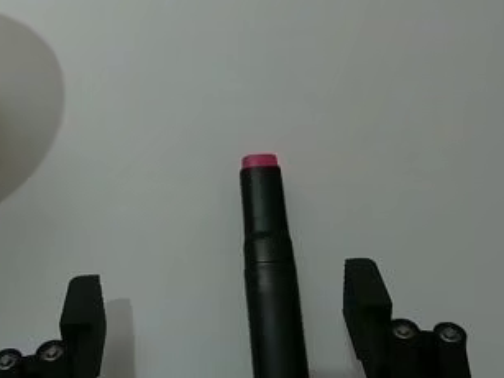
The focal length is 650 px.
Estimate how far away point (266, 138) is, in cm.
23.3
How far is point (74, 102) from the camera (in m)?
0.24
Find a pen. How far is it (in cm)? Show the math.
Pixel: (270, 271)
Edge pixels: (247, 292), (297, 287)
Apparent size = √((297 − 247)² + (292 − 287)²) = 50 px
Actual size ≈ 1.5 cm
Distance = focal length × actual size / apparent size = 650 × 1.5 / 50 = 19.5 cm
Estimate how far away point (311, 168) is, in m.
0.23
